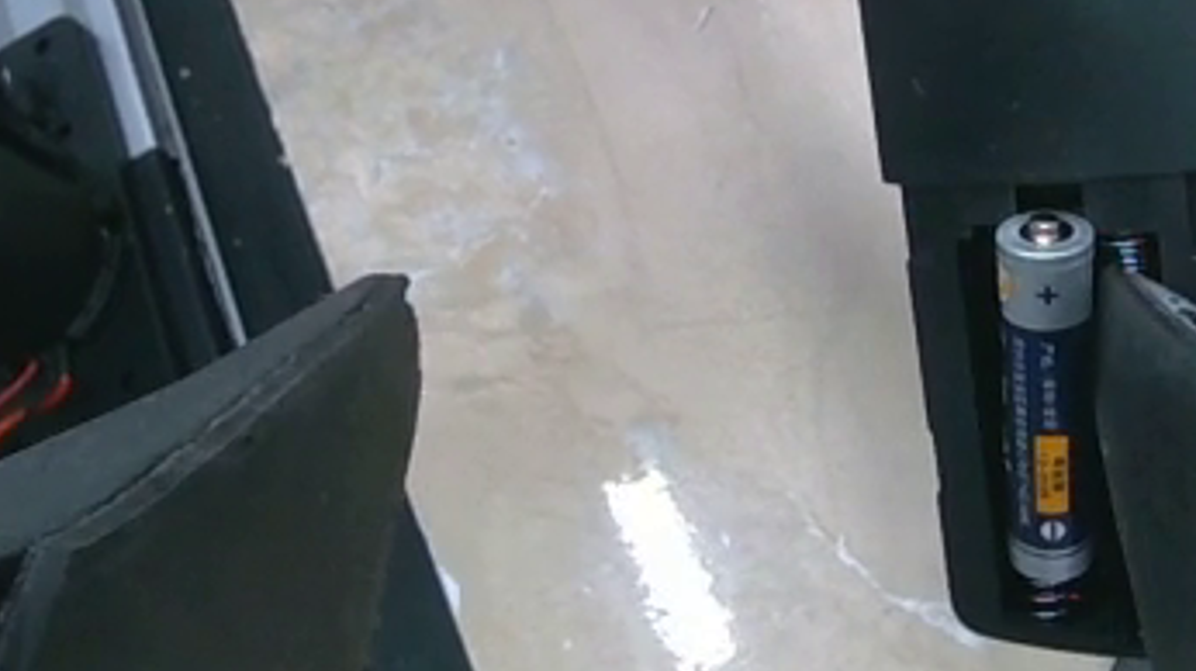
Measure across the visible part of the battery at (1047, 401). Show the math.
True span ≈ 4.5 cm
Edges: (1047, 209), (1047, 613)
Apparent span = 613 - 209 = 404 px
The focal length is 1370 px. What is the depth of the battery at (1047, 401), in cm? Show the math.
Distance from the camera = focal length × true span / apparent span = 1370 × 4.5 / 404 = 15.3 cm
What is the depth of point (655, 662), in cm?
35.3
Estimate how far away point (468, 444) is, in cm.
39.1
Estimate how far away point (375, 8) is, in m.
0.464
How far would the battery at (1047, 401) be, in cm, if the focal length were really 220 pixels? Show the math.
Distance from the camera = focal length × true span / apparent span = 220 × 4.5 / 404 = 2.5 cm
